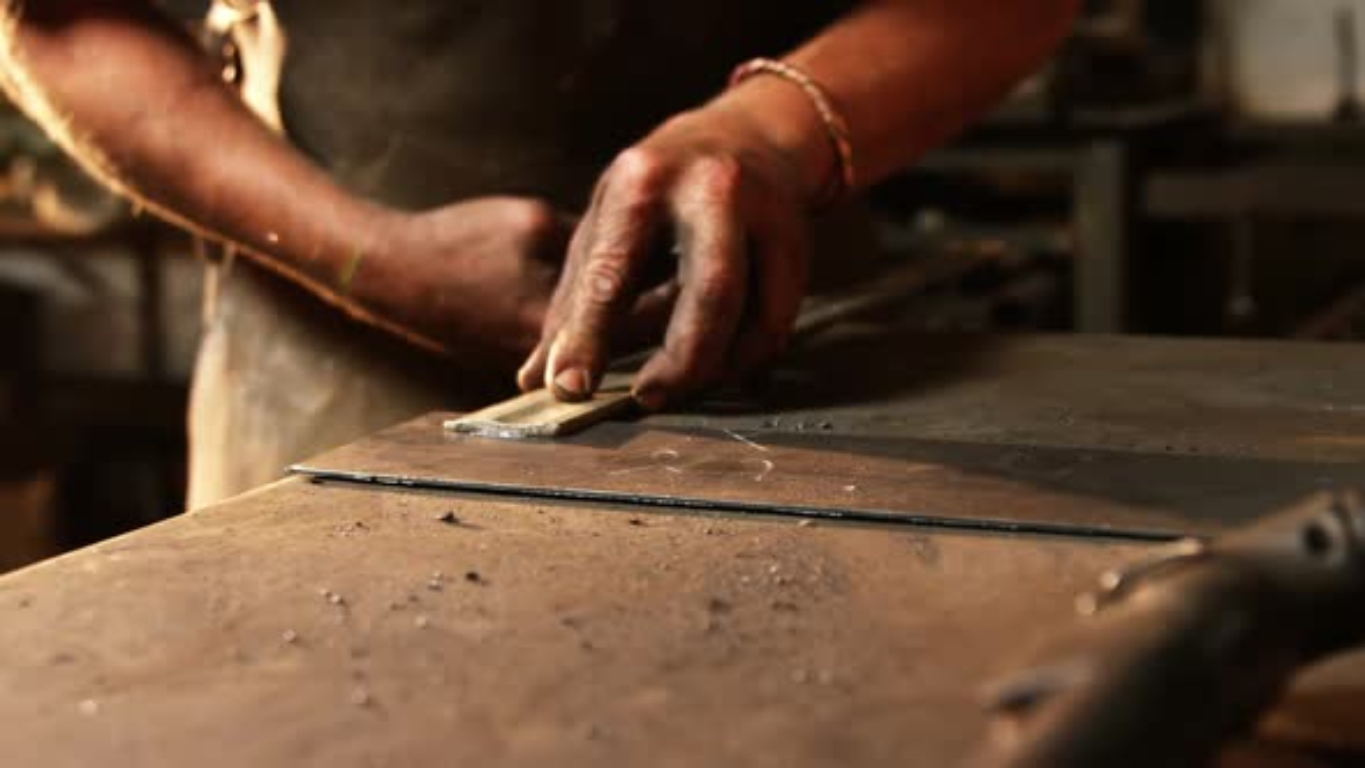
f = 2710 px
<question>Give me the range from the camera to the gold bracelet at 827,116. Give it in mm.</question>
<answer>Looks like 1085 millimeters.</answer>
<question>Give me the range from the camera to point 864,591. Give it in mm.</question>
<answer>Looks like 747 millimeters.</answer>
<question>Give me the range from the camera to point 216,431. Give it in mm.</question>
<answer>Looks like 1177 millimeters.</answer>
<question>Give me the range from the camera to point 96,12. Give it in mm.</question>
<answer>Looks like 1132 millimeters.</answer>
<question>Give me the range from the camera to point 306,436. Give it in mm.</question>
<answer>Looks like 1153 millimeters.</answer>
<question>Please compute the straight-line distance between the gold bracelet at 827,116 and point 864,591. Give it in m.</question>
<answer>Straight line: 0.376 meters.</answer>
